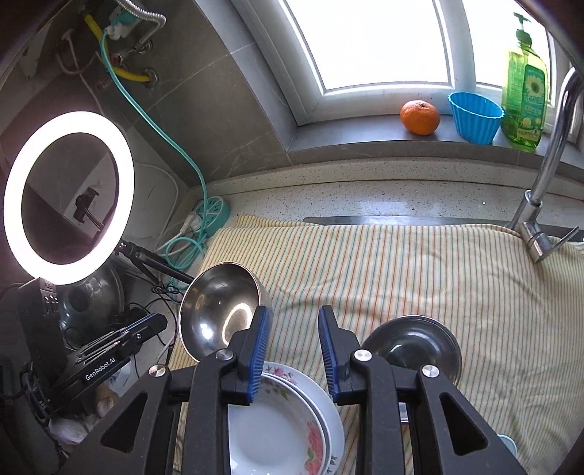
Q1. How much deeper does pixel (396, 162) sit in the image than the stacked flowered plates located at (285, 420)?
A1. 15.1 cm

Q2. Camera-to-striped towel located at (402, 274) range?
A2. 28.0 cm

Q3. From this vantage point, how far off is pixel (418, 386)?
A3. 5.9 cm

Q4. Report the depth value at the large steel bowl located at (219, 314).
A4. 31.6 cm

